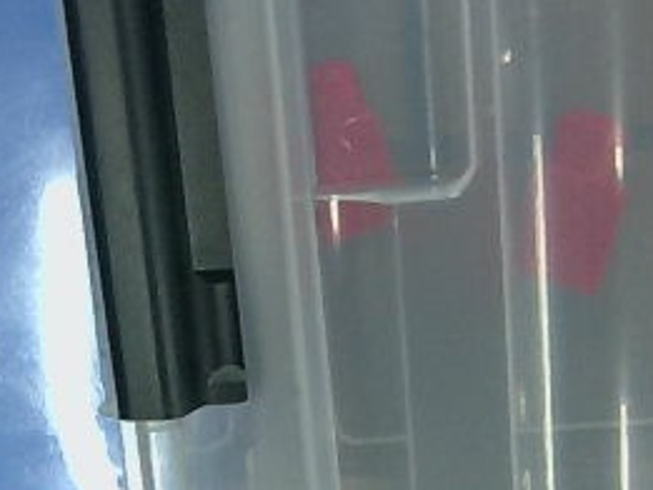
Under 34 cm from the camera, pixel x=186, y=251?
yes

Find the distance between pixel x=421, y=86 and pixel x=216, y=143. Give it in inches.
6.9 in

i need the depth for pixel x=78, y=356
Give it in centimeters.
42.9 cm

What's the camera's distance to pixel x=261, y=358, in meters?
0.263 m

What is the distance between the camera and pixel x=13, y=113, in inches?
16.4 in

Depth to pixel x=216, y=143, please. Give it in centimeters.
25.4 cm

